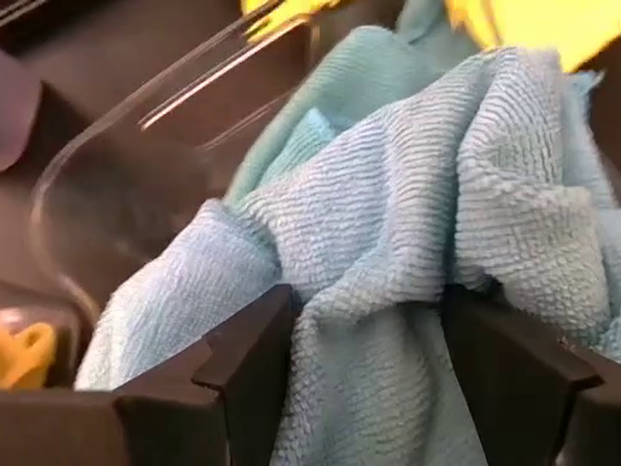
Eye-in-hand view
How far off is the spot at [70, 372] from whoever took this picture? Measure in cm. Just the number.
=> 25.4
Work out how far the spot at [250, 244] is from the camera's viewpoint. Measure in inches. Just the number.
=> 4.3
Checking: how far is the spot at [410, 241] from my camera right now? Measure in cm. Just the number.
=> 9.2
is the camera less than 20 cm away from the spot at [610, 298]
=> Yes.
